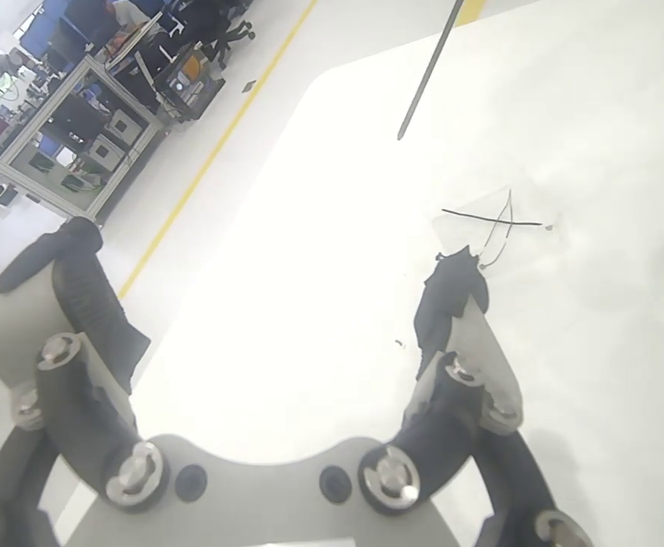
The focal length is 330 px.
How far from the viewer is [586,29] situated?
17.62 inches

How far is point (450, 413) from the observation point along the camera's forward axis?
84 mm

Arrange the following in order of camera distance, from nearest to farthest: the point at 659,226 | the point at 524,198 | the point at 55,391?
1. the point at 55,391
2. the point at 659,226
3. the point at 524,198

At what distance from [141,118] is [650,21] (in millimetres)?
3480

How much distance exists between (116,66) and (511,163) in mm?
3441

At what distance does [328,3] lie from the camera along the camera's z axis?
254.8 centimetres

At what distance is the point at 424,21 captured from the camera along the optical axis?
1822mm

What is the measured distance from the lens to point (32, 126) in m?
2.330

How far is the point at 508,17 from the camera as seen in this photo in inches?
20.49

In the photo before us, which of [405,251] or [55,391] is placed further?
[405,251]

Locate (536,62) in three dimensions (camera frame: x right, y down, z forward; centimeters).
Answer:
(24.8, -26.7, 45.9)

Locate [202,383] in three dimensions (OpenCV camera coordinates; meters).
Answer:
(-0.187, 0.155, 0.464)

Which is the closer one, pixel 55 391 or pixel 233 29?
pixel 55 391

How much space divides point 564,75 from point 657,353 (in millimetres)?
320

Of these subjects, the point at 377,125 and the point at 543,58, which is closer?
the point at 543,58

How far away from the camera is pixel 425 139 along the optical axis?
1.585 ft

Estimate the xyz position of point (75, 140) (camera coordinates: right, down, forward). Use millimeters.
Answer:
(-2444, -1271, 2710)

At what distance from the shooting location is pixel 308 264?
477mm

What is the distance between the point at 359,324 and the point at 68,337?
0.340 metres

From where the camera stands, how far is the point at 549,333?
322mm

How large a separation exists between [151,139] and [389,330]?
355.5 cm

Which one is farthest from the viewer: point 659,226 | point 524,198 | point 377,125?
point 377,125

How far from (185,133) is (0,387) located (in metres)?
2.550
